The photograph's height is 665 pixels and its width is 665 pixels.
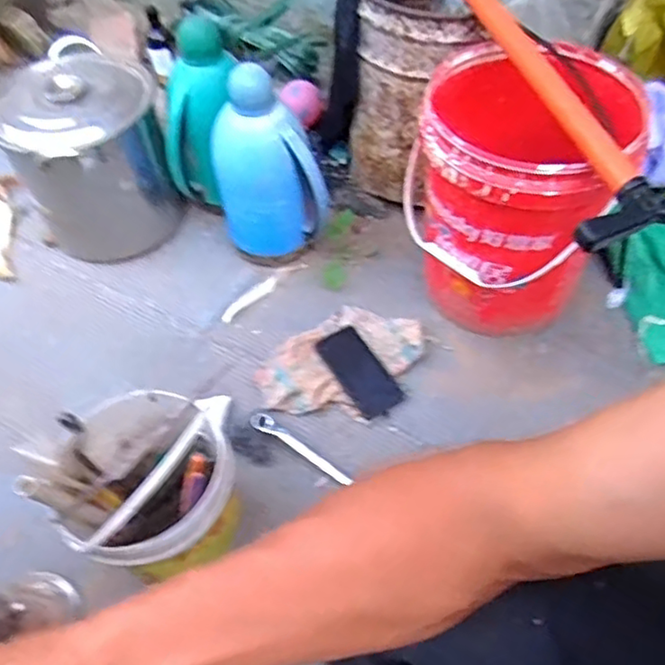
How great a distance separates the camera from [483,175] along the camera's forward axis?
0.812 m

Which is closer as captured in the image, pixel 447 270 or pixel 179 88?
pixel 447 270

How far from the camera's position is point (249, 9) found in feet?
5.767

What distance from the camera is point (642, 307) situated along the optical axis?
1.158 metres

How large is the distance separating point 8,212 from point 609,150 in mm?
1107

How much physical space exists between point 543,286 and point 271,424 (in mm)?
481

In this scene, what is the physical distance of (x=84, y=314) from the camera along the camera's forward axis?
3.830ft

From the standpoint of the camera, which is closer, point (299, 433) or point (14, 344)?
point (299, 433)

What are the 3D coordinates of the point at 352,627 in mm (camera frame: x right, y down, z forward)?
(11, 156, 331)

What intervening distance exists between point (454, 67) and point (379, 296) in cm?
38.4

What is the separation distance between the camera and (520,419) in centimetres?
98.8

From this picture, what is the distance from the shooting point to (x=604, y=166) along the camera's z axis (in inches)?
29.72

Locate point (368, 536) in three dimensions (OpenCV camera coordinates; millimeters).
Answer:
(19, 105, 324)

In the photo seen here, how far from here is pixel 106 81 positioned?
114.3cm

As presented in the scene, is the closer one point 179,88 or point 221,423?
point 221,423

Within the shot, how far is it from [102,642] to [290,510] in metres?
0.671

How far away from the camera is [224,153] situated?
1.042m

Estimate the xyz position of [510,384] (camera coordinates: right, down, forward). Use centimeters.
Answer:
(28.6, 8.3, 101.9)

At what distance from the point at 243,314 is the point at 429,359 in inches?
13.12

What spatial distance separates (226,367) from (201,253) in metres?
0.266

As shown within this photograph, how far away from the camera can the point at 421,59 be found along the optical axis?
106.0 cm
